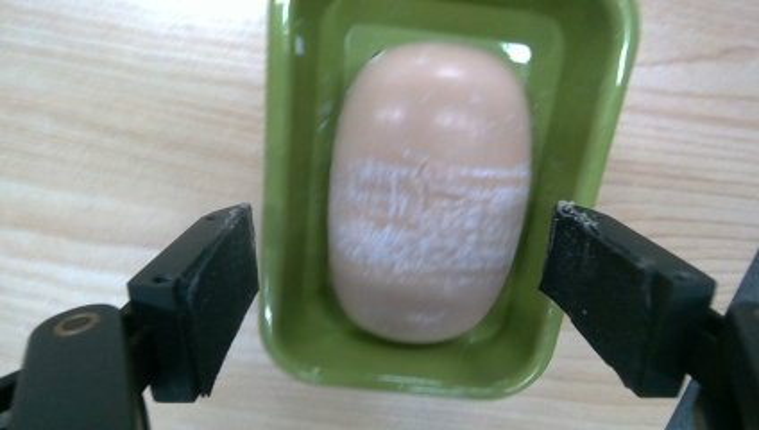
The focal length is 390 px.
> Relative to the glossy green dish at 564,40, is the camera's pointing error a leftward one?
Yes
> Which side, right or left, should the arm veer to avoid clipping the glossy green dish at 564,40?
Left
